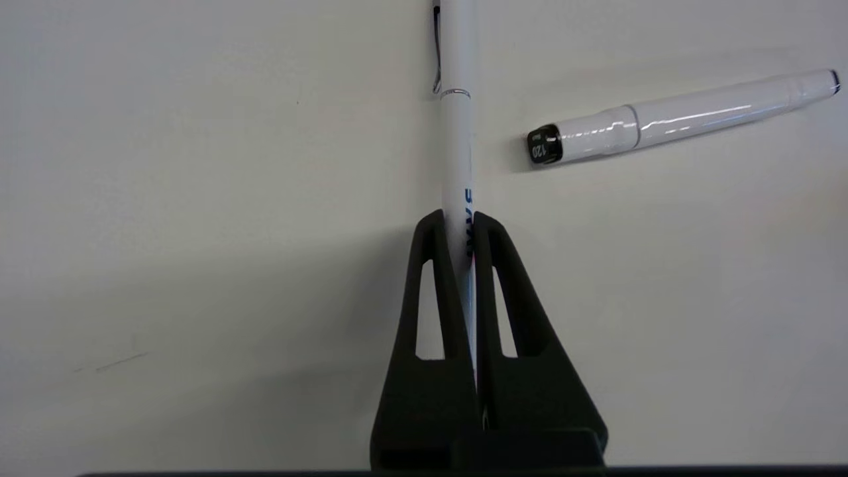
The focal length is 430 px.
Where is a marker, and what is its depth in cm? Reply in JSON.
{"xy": [640, 124], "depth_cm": 15.0}
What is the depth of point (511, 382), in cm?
7.8
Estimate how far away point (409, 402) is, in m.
0.075
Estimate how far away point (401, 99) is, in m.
0.137
